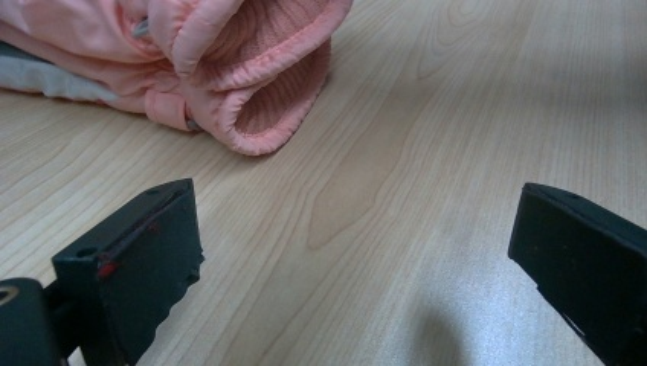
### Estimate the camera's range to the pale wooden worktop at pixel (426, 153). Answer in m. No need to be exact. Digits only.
0.16

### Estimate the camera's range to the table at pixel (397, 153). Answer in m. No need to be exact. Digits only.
0.16

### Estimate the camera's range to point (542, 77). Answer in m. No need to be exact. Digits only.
0.20

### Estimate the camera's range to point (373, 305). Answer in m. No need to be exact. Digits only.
0.11

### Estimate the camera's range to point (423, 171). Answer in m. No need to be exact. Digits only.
0.15

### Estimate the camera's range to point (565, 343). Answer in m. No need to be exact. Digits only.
0.11

